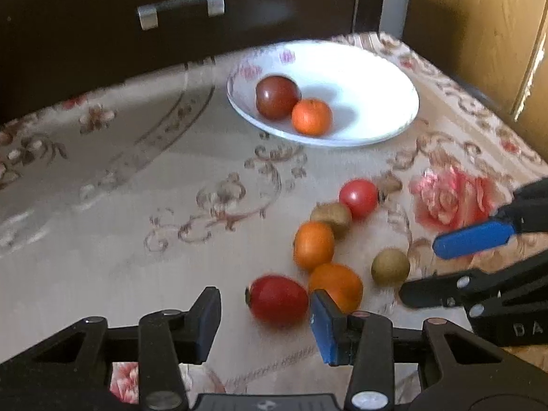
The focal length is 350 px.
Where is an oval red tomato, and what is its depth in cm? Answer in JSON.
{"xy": [277, 300], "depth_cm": 18.9}
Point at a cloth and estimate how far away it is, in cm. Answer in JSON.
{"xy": [125, 199], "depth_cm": 26.6}
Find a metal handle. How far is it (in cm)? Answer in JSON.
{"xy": [216, 7], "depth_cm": 32.3}
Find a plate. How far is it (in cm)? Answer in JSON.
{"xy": [374, 101], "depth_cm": 33.5}
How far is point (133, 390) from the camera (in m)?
0.172
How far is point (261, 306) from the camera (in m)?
0.189
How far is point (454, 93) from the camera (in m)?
0.371
